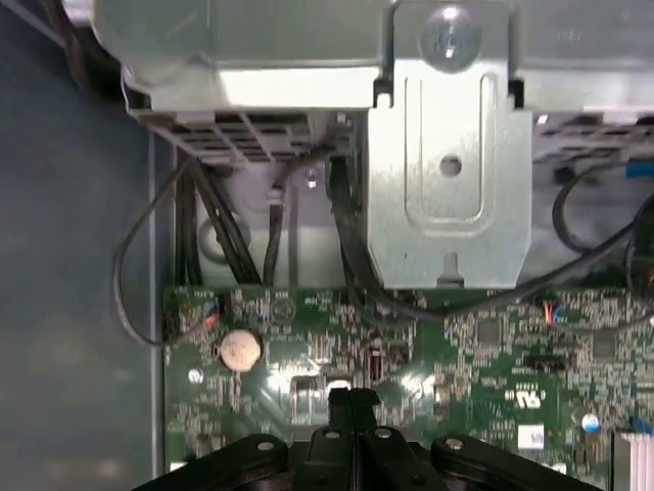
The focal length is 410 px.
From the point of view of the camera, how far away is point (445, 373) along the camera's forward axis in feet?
0.663

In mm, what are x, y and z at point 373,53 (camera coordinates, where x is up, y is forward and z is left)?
(58, 119, -14)

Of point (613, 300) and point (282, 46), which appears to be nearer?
point (282, 46)

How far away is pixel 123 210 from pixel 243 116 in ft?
0.244

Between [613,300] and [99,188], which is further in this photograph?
[613,300]

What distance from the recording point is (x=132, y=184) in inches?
6.92

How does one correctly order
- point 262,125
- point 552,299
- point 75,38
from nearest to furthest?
point 75,38, point 262,125, point 552,299

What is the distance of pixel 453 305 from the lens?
200 mm

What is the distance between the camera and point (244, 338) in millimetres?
196

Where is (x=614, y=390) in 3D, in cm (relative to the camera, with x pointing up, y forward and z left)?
(-7.0, 20.1, -14.5)

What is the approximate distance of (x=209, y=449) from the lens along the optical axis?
204 millimetres

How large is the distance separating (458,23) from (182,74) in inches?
3.26

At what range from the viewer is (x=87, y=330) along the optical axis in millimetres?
144

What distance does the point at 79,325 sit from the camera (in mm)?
139

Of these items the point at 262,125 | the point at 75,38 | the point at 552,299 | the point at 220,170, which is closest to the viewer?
the point at 75,38

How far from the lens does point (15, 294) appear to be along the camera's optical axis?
11.1 centimetres

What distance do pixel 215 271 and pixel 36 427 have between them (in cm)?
11.1

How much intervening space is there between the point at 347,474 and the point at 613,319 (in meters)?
0.178

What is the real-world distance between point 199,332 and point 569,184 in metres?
0.192

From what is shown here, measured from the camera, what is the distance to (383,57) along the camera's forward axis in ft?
0.394

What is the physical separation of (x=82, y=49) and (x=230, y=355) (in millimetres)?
138

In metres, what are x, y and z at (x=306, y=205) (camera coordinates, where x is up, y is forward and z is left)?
(0.024, 0.214, 0.010)

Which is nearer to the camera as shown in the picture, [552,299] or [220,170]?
[552,299]
